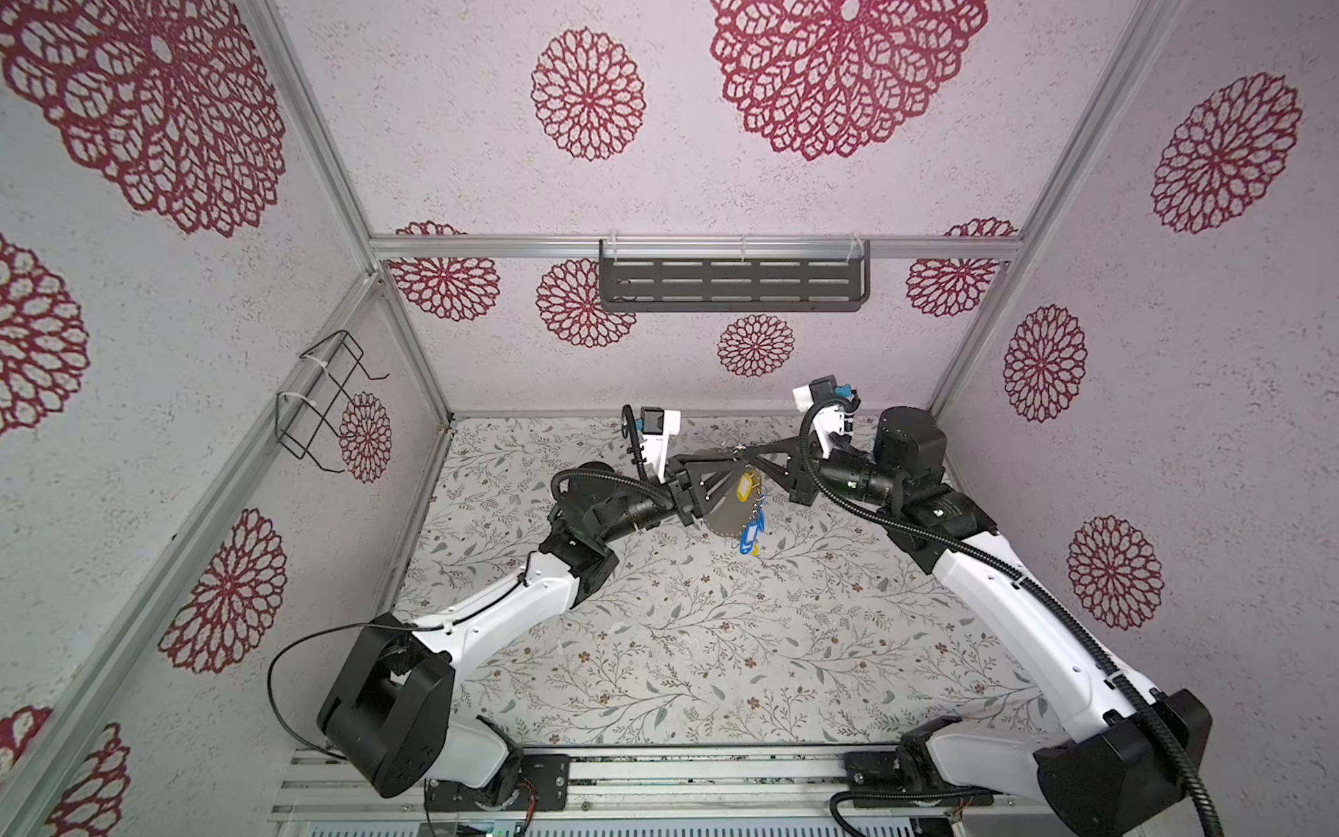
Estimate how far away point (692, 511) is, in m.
0.63
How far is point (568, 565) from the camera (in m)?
0.59
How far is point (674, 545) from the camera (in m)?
1.01
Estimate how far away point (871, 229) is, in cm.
94.4
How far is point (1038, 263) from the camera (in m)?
0.94
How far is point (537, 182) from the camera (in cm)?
87.4
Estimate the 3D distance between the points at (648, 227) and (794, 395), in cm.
50.3
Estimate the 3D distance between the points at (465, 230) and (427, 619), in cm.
75.0
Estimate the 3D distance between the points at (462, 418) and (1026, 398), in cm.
120.2
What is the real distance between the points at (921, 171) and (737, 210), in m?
0.31
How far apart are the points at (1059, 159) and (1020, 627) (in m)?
0.81
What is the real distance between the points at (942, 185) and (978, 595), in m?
0.73
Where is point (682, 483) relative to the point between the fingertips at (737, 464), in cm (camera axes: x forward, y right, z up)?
-4.3, -7.3, -2.3
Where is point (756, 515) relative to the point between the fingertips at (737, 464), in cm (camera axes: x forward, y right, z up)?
4.3, 3.2, -7.1
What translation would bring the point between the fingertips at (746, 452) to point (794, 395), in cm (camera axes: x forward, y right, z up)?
-7.0, 4.6, 6.5
